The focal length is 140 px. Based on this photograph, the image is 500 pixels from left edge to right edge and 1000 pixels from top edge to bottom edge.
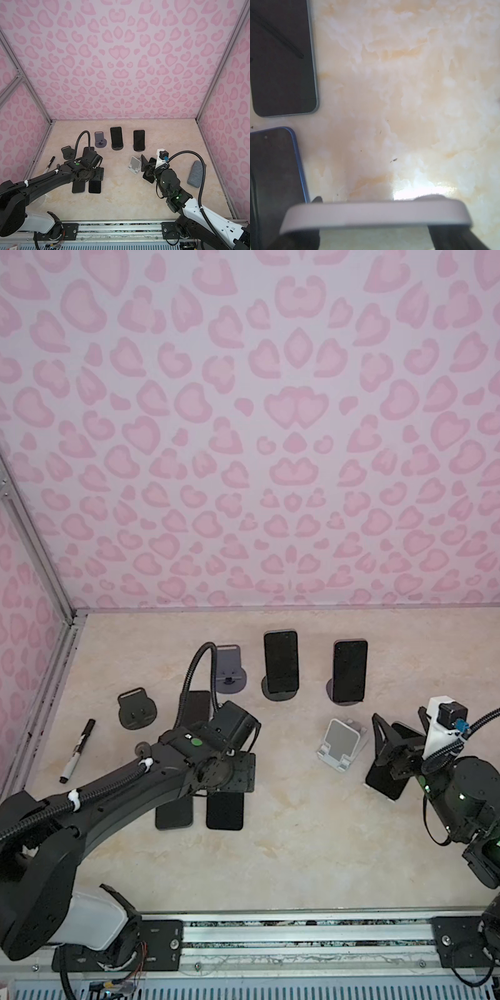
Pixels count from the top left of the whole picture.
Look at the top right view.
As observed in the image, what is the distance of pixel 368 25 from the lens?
167 mm

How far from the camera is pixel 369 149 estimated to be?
0.558ft

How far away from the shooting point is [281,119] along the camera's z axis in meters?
0.164

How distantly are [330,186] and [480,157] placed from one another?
191 mm

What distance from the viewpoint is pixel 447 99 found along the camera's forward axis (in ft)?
0.576

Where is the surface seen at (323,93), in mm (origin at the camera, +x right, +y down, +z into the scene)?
(-61, -35, 166)

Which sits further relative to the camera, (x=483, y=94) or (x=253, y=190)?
(x=483, y=94)

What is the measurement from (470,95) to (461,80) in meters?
0.020

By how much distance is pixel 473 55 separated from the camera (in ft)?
0.580

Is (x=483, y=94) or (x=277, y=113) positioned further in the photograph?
(x=483, y=94)

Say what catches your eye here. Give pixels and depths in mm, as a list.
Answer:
- blue-edged phone (267,184): 156 mm
- green-edged phone (280,58): 155 mm

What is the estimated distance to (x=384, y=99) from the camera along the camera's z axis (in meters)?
0.170

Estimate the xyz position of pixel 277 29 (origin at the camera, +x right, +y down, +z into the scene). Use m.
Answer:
(-0.106, -0.098, 0.153)

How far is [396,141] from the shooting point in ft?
0.564

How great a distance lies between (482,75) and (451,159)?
10.7 cm

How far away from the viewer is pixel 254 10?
151 mm

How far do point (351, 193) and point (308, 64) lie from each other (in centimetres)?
14.9
